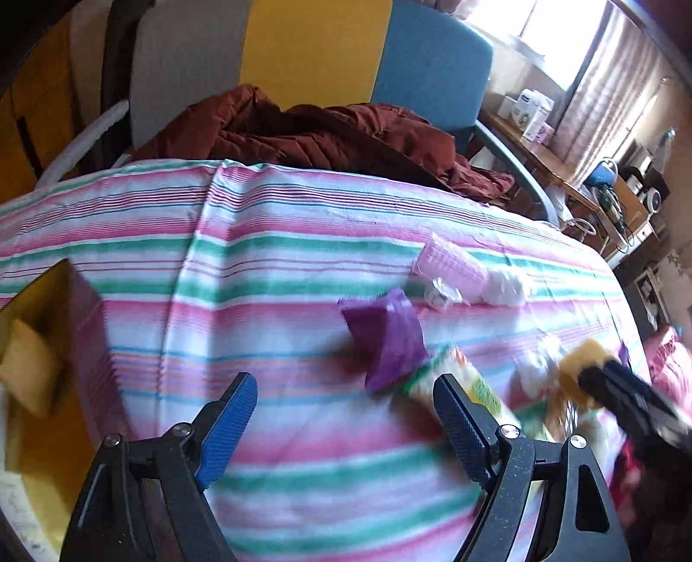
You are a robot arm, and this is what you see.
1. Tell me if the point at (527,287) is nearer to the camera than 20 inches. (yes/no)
Yes.
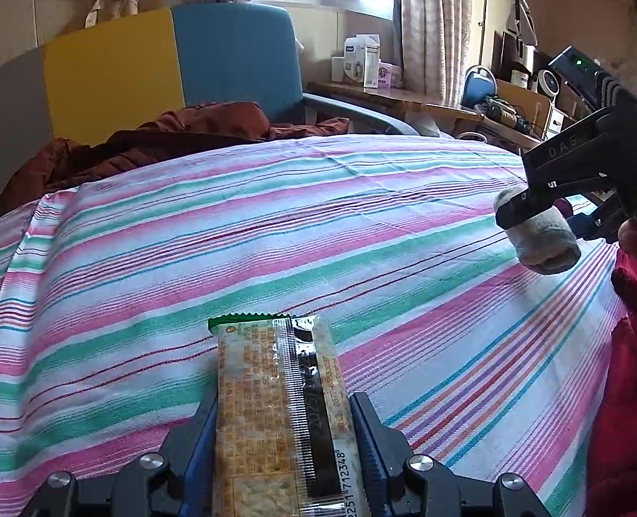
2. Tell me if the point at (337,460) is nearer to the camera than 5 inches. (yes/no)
Yes.
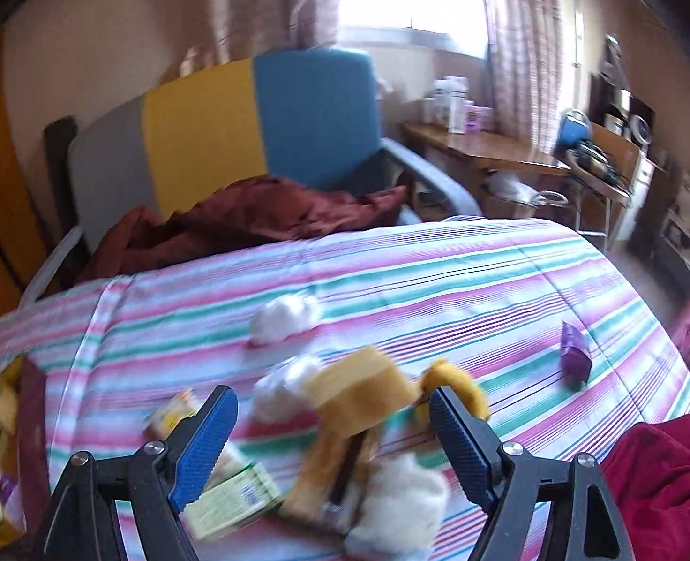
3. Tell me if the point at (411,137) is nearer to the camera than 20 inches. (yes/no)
No.
